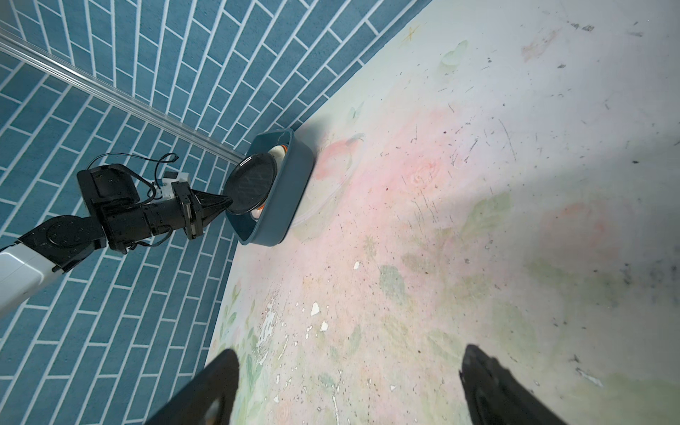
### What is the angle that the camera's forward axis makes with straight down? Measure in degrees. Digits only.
55

